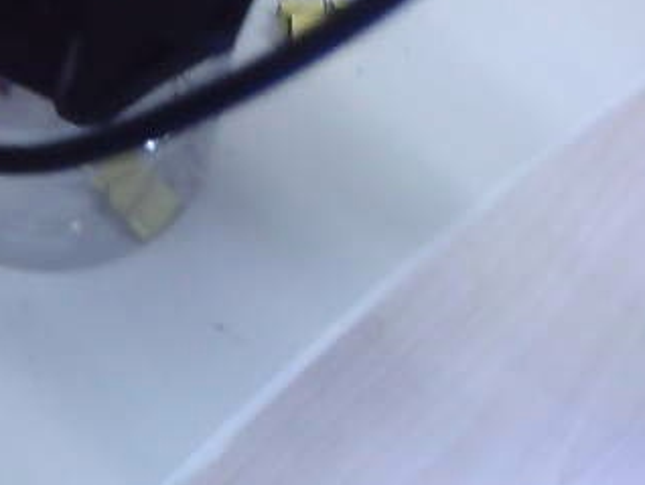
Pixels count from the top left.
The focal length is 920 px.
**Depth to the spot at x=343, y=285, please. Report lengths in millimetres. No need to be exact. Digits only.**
287

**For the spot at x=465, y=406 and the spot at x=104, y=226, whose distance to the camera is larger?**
spot at x=465, y=406

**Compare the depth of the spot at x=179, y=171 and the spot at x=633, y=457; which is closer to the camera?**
spot at x=179, y=171

